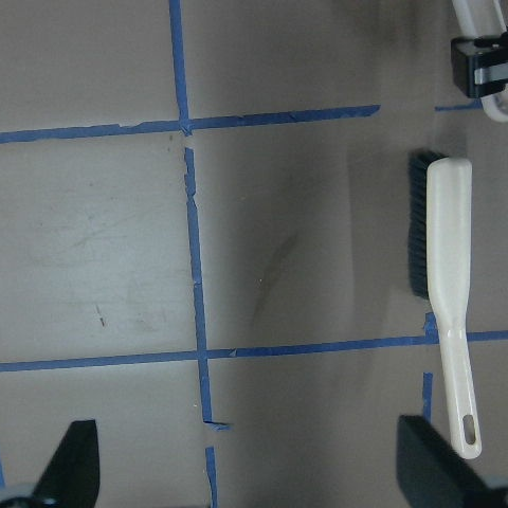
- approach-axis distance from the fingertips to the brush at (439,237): 28 cm
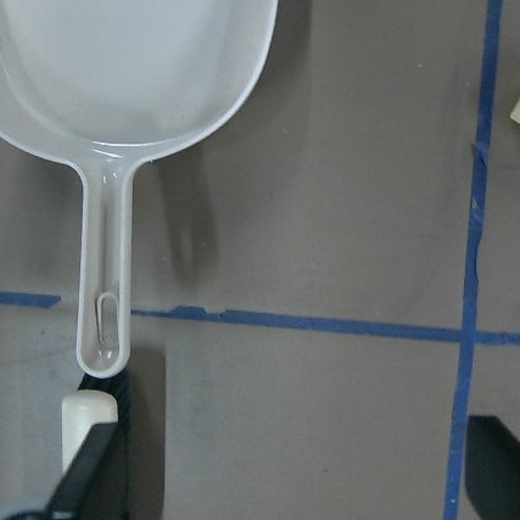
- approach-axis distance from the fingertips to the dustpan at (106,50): 27 cm
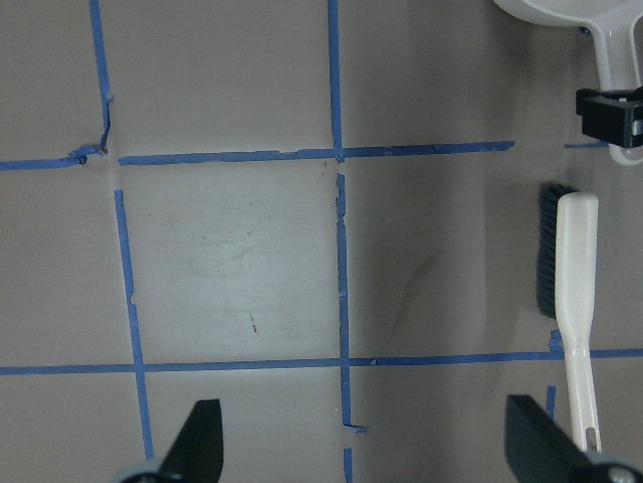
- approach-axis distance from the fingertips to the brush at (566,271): 30 cm
